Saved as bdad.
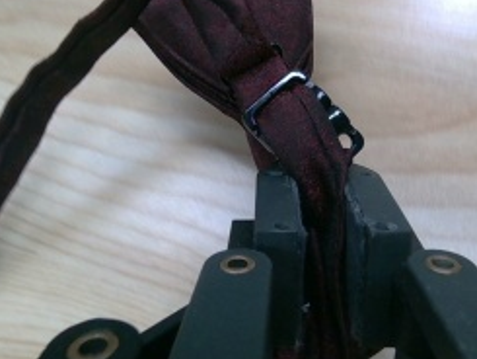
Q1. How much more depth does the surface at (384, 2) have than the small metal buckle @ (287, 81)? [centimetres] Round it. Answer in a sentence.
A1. Subtracting the depth of the small metal buckle @ (287, 81) from that of the surface at (384, 2) gives 6 cm.

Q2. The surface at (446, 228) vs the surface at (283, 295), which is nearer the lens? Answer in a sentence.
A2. Of the surface at (446, 228) and the surface at (283, 295), the one in front from the camera's view is the surface at (283, 295).

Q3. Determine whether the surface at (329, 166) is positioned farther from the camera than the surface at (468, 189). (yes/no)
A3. No.

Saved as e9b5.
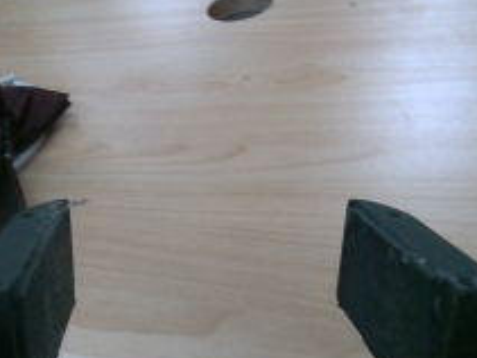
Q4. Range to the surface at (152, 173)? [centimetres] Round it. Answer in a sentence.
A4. The picture puts the surface at (152, 173) at a depth of 25 cm.

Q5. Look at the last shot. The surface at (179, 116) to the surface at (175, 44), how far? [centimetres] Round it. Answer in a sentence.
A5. Taking depth into account, the surface at (179, 116) and the surface at (175, 44) are 9 cm apart.

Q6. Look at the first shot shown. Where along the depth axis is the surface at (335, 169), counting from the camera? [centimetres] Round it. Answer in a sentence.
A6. In camera coordinates, the surface at (335, 169) has a depth of 9 cm.

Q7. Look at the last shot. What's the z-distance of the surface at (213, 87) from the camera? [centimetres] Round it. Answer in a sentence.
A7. The surface at (213, 87) sits 30 cm from the camera.

